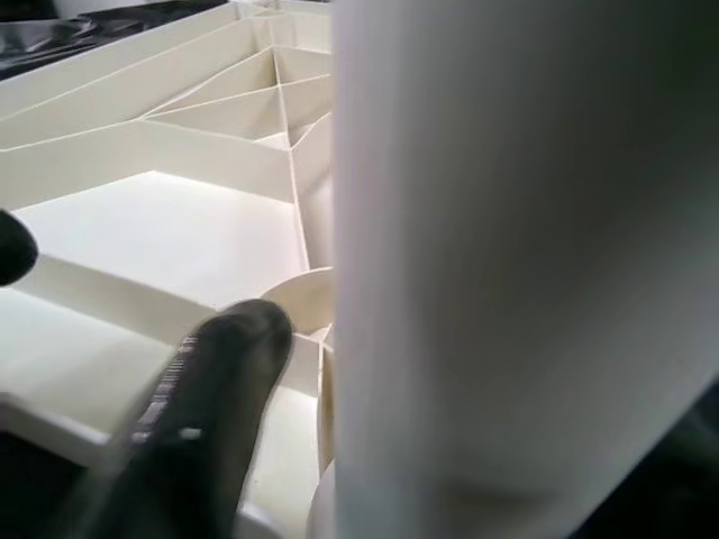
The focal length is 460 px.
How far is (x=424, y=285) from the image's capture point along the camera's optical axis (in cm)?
6.7

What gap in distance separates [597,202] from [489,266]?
1.4cm

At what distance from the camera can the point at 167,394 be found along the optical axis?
61mm

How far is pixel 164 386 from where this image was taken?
62mm

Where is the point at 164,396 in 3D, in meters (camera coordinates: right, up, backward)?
(-0.026, -0.018, -0.061)

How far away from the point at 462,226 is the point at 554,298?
0.048 feet

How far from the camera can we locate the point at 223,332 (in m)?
0.07

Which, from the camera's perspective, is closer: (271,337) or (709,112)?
(709,112)

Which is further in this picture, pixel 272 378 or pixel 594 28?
pixel 272 378

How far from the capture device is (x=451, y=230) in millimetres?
62

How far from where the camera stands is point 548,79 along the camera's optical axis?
5.0 cm

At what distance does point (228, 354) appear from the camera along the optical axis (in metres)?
0.07

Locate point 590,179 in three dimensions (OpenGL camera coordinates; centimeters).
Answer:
(2.6, 1.0, -5.1)

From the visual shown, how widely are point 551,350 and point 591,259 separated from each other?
1.2 cm

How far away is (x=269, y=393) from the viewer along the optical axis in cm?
8.2

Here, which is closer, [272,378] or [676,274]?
[676,274]

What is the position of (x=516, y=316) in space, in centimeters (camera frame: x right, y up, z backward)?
(2.0, -0.6, -5.7)

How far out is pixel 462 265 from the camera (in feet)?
0.20

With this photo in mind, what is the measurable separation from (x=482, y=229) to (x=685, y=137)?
0.02 metres
